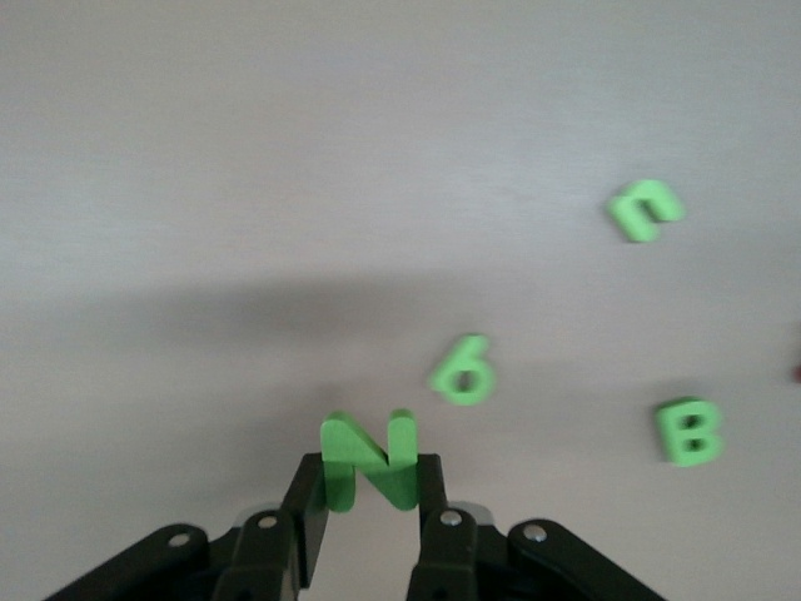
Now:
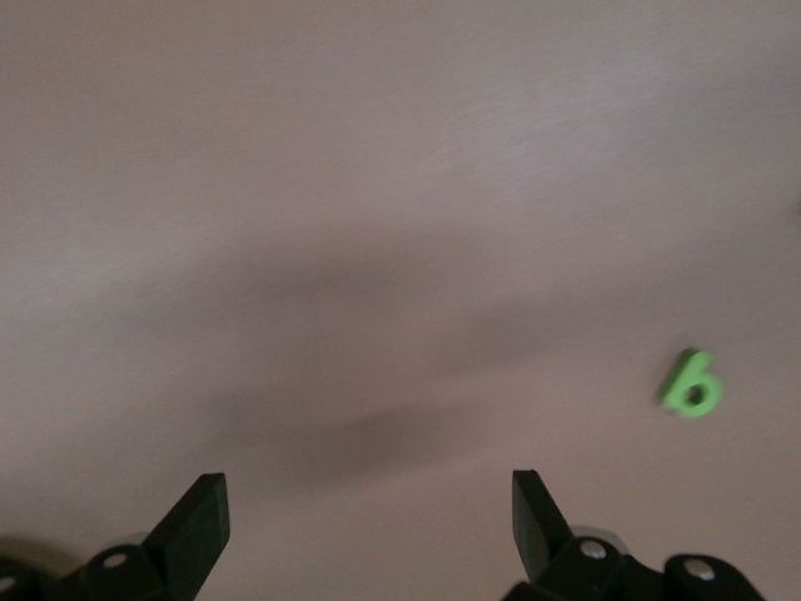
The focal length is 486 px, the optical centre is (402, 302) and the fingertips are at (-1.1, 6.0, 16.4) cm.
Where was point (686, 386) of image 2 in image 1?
[454, 369]
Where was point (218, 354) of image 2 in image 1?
out of view
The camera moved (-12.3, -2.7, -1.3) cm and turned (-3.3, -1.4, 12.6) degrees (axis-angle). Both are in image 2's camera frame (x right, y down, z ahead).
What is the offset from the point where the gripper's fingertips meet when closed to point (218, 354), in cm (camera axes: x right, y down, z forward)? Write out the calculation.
Same point in image 1: out of view, so can't triangulate
Estimated depth ≈ 25.4 cm
Right of the camera = (x - centre x) · depth / focal length = (218 - 402) · 25.4 / 486 = -9.6 cm
Down from the camera = (y - centre y) · depth / focal length = (354 - 302) · 25.4 / 486 = 2.7 cm
From the fingertips = (right, down, depth) - fingertips = (-9.6, 2.7, 25.4) - (-1.1, 6.0, 16.4) = (-8.5, -3.3, 9.0) cm
Is that point where the fingertips would close? no
